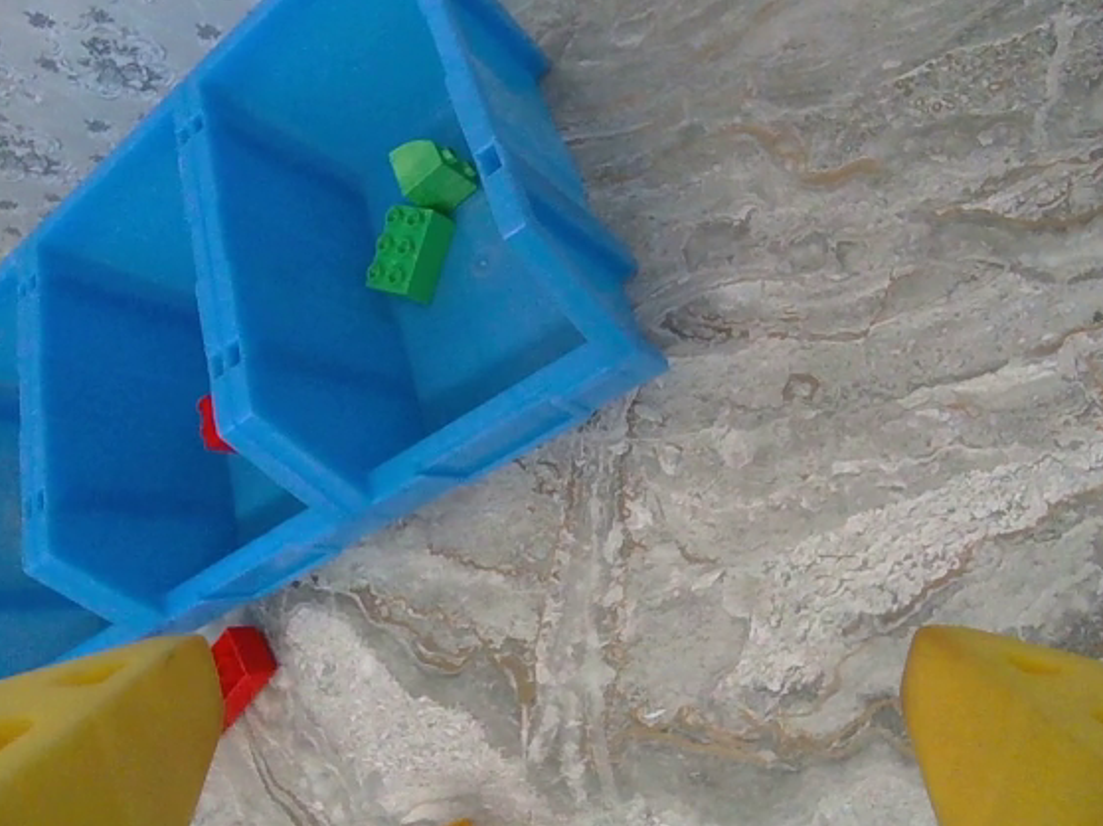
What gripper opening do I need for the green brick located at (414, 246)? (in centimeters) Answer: around 3.7 cm
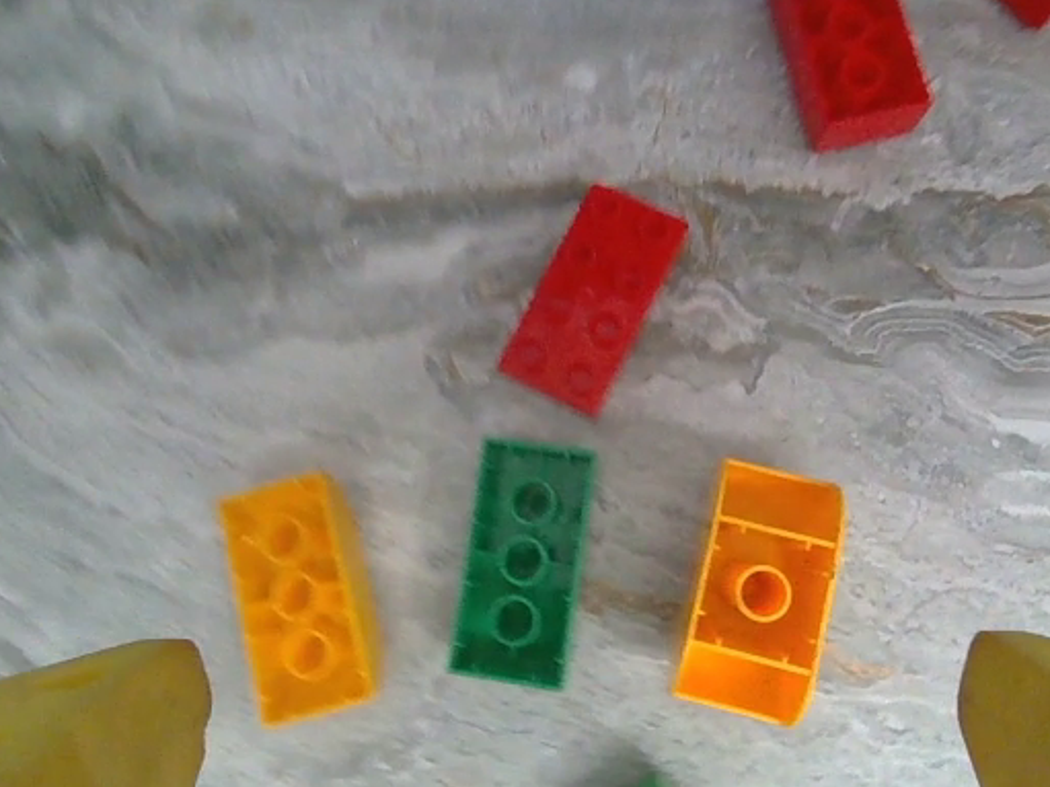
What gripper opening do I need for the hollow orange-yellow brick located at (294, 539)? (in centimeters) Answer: around 3.5 cm
